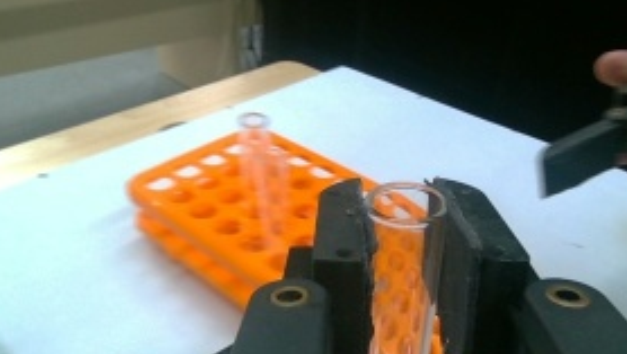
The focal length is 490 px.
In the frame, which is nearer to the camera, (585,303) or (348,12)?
(585,303)

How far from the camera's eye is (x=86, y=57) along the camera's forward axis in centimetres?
160.2

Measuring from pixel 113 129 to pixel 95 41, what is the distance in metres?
1.221

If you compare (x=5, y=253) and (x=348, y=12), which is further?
(x=348, y=12)

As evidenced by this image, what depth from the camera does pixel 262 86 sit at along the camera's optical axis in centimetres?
64.9

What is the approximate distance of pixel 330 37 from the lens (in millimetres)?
1504

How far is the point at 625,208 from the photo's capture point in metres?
0.417

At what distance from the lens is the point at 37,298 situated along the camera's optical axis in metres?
0.308

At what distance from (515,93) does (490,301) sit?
1.160m

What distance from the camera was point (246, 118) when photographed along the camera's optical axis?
27.4 cm

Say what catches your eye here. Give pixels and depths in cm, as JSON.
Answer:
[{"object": "orange rack", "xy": [208, 215], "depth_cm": 31.8}]

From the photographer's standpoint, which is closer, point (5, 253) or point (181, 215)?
point (181, 215)

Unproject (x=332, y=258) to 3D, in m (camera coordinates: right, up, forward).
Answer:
(0.003, -0.013, 0.078)

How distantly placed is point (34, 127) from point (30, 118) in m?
0.079

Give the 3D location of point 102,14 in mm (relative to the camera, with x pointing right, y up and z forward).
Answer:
(-641, 494, 1582)

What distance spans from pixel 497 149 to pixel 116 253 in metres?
0.368

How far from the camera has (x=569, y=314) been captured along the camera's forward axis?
65mm

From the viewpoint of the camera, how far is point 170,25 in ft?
5.751
